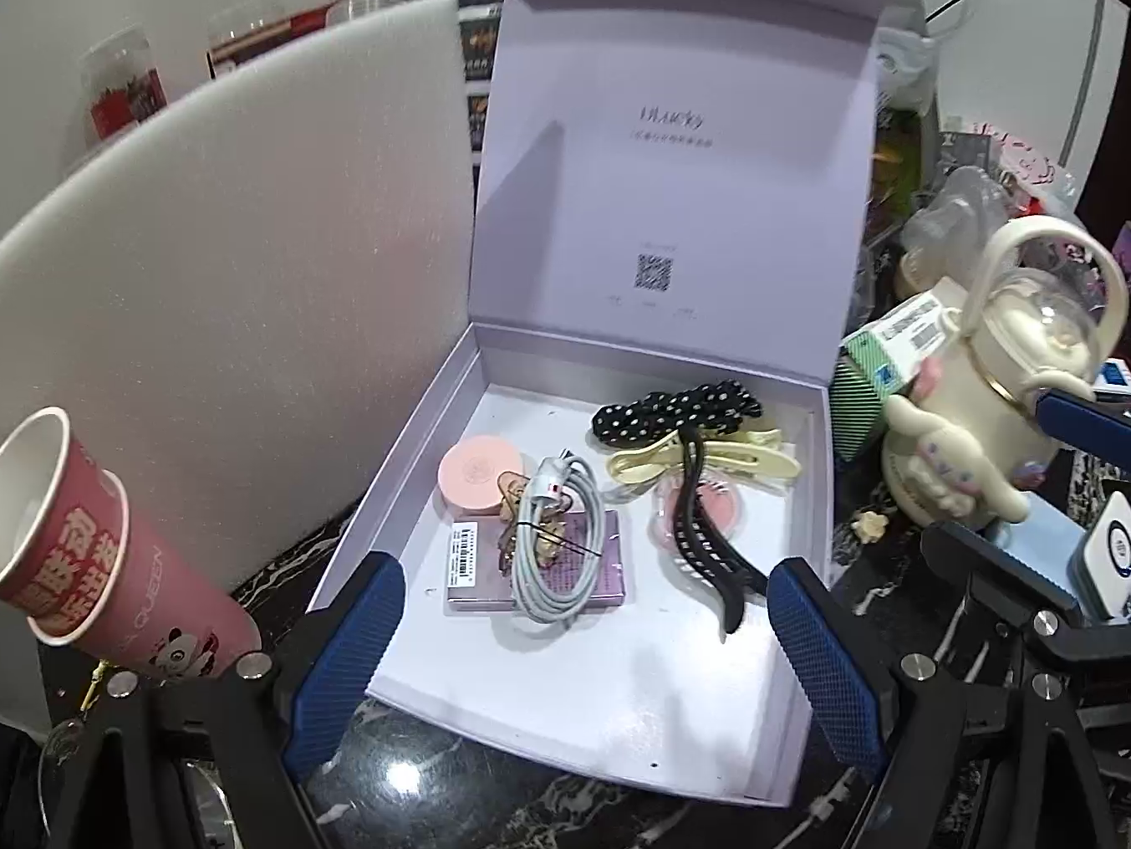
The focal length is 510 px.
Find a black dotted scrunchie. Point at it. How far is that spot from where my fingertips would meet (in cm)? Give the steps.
Where the fingertips would meet: at (579, 553), depth ≈ 13.1 cm
Black dotted scrunchie: at (680, 407), depth ≈ 29.2 cm
Forward = object depth − fingertip depth = 29.2 − 13.1 = 16.1 cm
Right of the fingertips ≈ 5.8 cm
Down from the fingertips ≈ -4.1 cm
Straight-line distance = √(forward² + right² + down²) = √(16.1² + 5.8² + (-4.1)²) = 17.6 cm
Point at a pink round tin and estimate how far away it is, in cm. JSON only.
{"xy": [477, 473], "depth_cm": 28.5}
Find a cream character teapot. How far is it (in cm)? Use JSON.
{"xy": [994, 406], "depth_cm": 18.9}
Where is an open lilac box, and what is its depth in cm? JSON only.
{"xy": [409, 456], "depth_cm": 27.3}
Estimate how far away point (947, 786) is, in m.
0.042
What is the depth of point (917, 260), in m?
0.313
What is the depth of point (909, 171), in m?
0.374
